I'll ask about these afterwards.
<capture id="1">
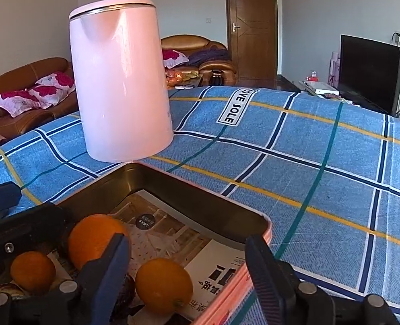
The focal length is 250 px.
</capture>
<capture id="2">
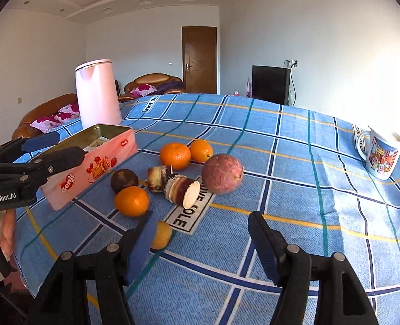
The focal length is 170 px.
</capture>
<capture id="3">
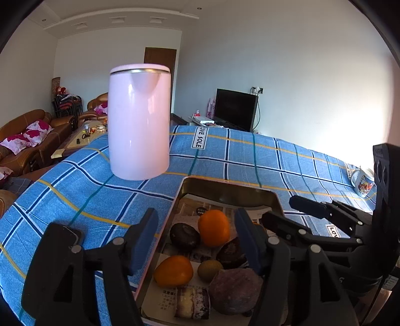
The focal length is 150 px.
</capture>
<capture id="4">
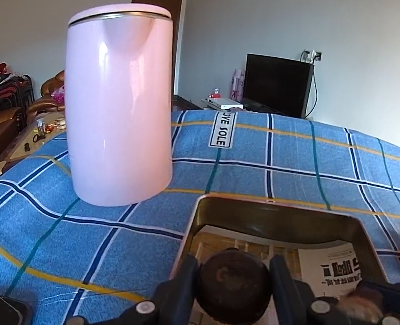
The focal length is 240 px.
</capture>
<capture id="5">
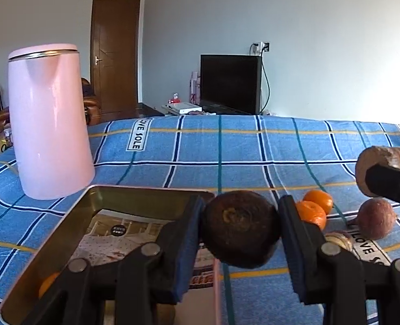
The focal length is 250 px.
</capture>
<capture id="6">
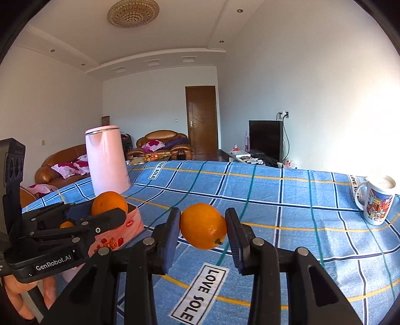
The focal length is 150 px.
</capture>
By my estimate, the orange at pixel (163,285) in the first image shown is 5 inches from the camera.
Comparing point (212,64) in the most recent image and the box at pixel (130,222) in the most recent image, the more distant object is point (212,64) in the most recent image.
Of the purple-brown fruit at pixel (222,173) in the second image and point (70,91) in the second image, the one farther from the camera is point (70,91) in the second image.
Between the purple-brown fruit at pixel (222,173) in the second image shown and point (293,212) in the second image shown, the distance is 4 inches.
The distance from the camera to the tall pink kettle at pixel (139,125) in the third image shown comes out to 10 inches.
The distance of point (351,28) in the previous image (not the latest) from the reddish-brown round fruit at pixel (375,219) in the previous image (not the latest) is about 53 inches.
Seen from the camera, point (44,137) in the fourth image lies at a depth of 56 inches.
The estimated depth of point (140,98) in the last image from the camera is 152 inches.
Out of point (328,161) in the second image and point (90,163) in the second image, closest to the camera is point (90,163) in the second image.
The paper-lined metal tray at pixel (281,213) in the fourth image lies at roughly 8 inches from the camera.
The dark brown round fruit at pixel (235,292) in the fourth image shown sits 4 inches from the camera.
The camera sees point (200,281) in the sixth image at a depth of 6 inches.
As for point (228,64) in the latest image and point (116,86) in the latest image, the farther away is point (116,86) in the latest image.
